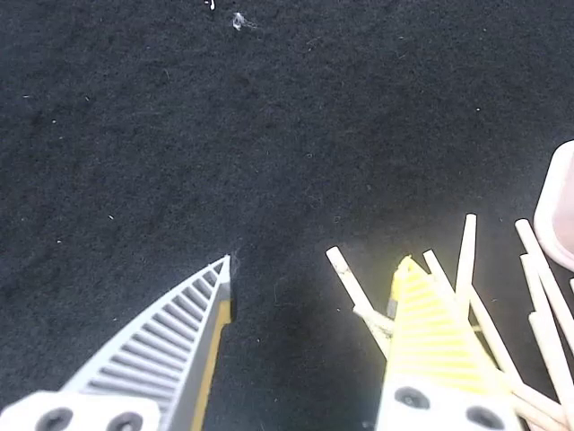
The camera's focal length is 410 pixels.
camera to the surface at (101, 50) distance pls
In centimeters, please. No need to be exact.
About 20 centimeters.
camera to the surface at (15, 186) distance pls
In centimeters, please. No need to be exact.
About 18 centimeters.
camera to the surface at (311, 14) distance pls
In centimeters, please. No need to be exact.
About 23 centimeters.
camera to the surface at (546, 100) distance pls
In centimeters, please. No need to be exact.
About 22 centimeters.
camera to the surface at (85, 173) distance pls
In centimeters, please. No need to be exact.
About 18 centimeters.
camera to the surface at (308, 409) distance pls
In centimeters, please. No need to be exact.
About 16 centimeters.
